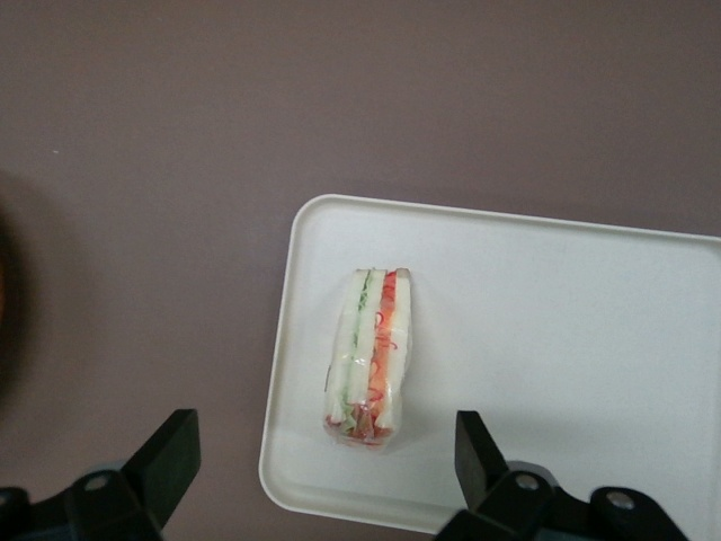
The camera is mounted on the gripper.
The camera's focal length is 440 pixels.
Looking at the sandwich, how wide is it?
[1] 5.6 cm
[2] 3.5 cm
[1]
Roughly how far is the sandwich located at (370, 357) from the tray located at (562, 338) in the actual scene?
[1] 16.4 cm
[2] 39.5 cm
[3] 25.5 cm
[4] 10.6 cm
[1]
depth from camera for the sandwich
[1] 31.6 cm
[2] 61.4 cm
[1]
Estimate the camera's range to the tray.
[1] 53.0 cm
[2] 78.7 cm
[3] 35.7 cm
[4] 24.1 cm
[3]
